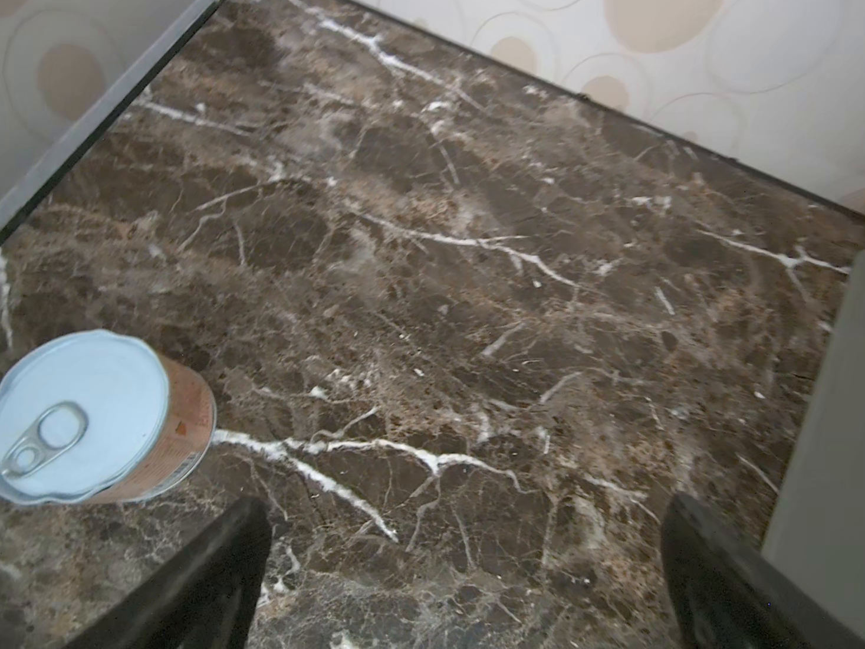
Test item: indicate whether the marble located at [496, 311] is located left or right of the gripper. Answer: right
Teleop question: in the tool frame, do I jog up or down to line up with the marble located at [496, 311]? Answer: down
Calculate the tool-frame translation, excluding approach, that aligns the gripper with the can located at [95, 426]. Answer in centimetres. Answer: 17.1 to the left, then 4.8 down
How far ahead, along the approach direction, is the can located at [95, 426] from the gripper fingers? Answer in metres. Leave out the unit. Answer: 0.082
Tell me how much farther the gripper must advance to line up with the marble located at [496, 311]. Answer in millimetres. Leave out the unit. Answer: 214
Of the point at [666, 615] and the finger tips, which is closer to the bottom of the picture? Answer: the point at [666, 615]
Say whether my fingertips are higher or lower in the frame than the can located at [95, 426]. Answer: lower
